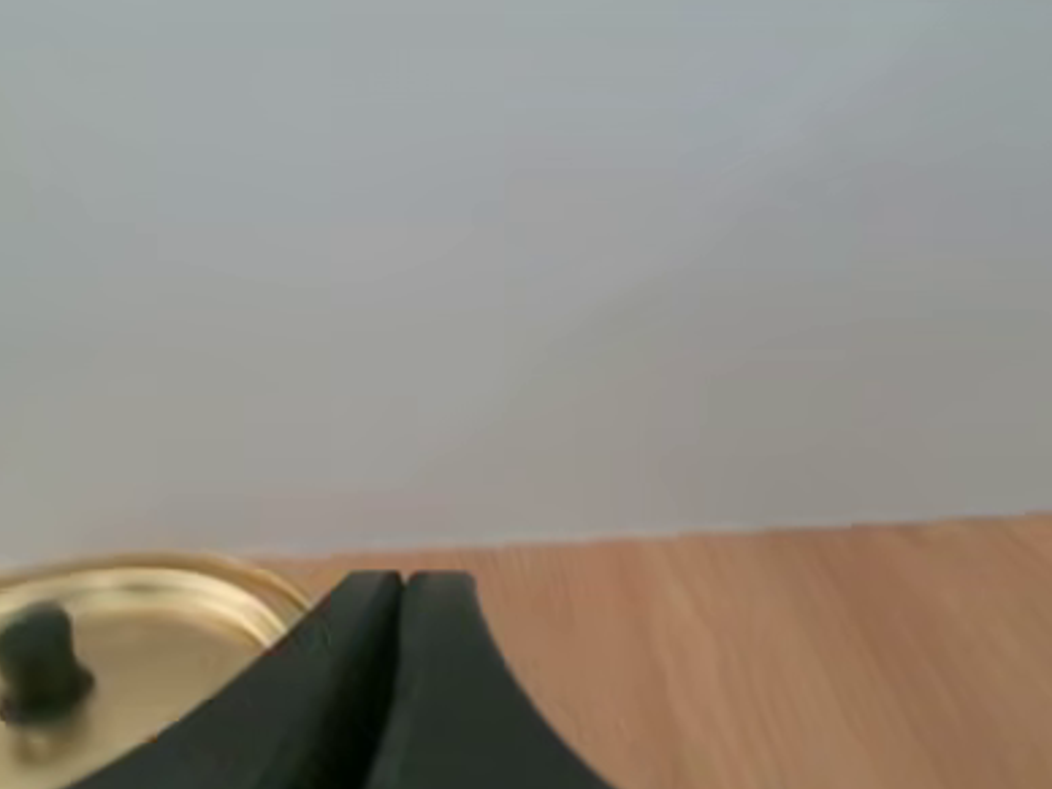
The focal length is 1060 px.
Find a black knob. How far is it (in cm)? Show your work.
Pixel: (36, 662)
Opposite edges: (14, 617), (56, 720)
Span in pixels = √((56 - 14)² + (720 - 617)²) = 111 px
Real span ≈ 3.2 cm
Distance from the camera = focal length × real span / span in pixels = 1060 × 3.2 / 111 = 30.6 cm
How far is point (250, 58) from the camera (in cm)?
43.6
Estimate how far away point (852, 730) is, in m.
0.39
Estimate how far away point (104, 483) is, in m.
0.51
